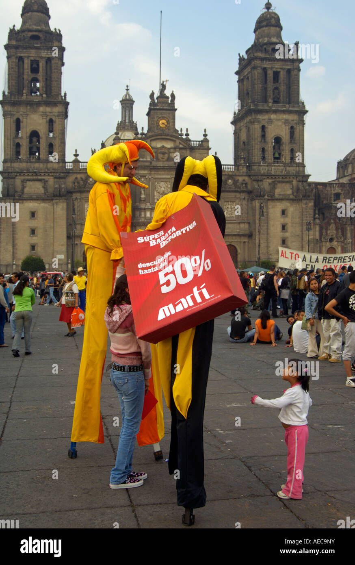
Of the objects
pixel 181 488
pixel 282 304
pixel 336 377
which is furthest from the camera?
pixel 282 304

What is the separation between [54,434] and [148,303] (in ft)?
7.43

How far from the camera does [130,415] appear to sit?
12.4 feet

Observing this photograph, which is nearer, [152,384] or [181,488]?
[181,488]

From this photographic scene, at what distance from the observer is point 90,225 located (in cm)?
432

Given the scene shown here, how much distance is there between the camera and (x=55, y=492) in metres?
3.66

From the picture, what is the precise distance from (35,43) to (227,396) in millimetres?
57128

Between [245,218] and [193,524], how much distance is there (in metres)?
56.8

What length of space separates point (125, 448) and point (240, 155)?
6009cm

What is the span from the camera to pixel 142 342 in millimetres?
3689

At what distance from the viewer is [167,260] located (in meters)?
3.39

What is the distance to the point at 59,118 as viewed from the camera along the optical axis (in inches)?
2185

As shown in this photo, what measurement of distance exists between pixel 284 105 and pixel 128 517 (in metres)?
59.5

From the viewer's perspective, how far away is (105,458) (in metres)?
4.36

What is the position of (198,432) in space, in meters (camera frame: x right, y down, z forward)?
(0.12, 0.85, 3.26)

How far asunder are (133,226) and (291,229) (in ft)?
52.8

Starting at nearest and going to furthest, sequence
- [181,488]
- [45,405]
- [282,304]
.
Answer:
[181,488] → [45,405] → [282,304]

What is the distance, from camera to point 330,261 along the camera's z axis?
74.7 feet

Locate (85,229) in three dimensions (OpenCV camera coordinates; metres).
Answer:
(-0.70, -0.40, 4.35)

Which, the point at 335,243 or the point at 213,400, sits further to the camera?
the point at 335,243

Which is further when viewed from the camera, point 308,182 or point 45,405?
point 308,182

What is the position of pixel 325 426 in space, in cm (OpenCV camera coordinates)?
(135, 132, 522)

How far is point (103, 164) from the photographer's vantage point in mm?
4496
